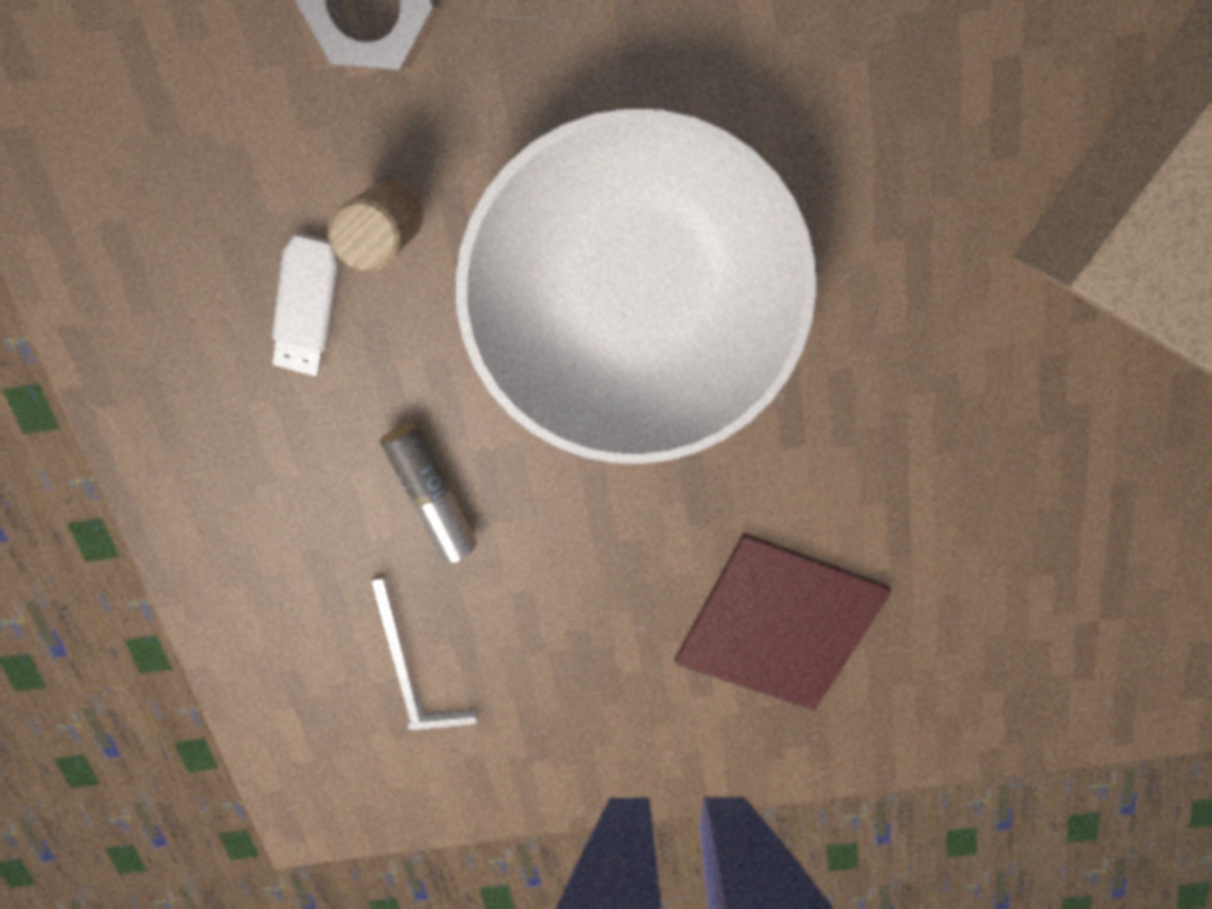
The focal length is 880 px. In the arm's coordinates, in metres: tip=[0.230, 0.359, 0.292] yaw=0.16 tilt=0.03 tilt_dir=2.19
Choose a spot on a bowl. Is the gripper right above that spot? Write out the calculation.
Bowl: at (635, 286)
Where the gripper would land: (628, 315)
Offset right in the image: about 0.002 m
Offset up in the image: about 0.009 m
Image right, in the arm's axes = (cos(yaw), sin(yaw)) = (cos(0.16), sin(0.16)) = (0.987, 0.159)
Image up, in the arm's axes = (-sin(yaw), cos(yaw)) = (-0.159, 0.987)
Move = offset right * image right + offset up * image up = 0.002 * (0.987, 0.159) + 0.009 * (-0.159, 0.987) = (0.001, 0.009) m
New position = tip + move = (0.230, 0.359) + (0.001, 0.009) = (0.231, 0.368) m
Distance to move = sqrt(0.001^2 + 0.009^2) = 0.009 m
Lined up (within 0.02 m)? 0.009 < 0.02, so yes
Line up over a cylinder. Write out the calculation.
Cylinder: at (375, 226)
Where the gripper would land: (628, 315)
Offset right in the image: about -0.070 m
Offset up in the image: about 0.034 m
Image right, in the arm's axes = (cos(yaw), sin(yaw)) = (cos(0.16), sin(0.16)) = (0.987, 0.159)
Image up, in the arm's axes = (-sin(yaw), cos(yaw)) = (-0.159, 0.987)
Move = offset right * image right + offset up * image up = -0.070 * (0.987, 0.159) + 0.034 * (-0.159, 0.987) = (-0.074, 0.022) m
New position = tip + move = (0.230, 0.359) + (-0.074, 0.022) = (0.156, 0.381) m
Distance to move = sqrt((-0.074)^2 + 0.022^2) = 0.077 m
Lined up before moving (within 0.02 m)? 0.077 >= 0.02, so no
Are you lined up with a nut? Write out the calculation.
Nut: at (366, 53)
Where the gripper would land: (628, 315)
Offset right in the image: about -0.073 m
Offset up in the image: about 0.076 m
Image right, in the arm's axes = (cos(yaw), sin(yaw)) = (cos(0.16), sin(0.16)) = (0.987, 0.159)
Image up, in the arm's axes = (-sin(yaw), cos(yaw)) = (-0.159, 0.987)
Move = offset right * image right + offset up * image up = -0.073 * (0.987, 0.159) + 0.076 * (-0.159, 0.987) = (-0.084, 0.063) m
New position = tip + move = (0.230, 0.359) + (-0.084, 0.063) = (0.146, 0.422) m
Distance to move = sqrt((-0.084)^2 + 0.063^2) = 0.105 m
Lined up (within 0.02 m)? 0.105 >= 0.02, so no
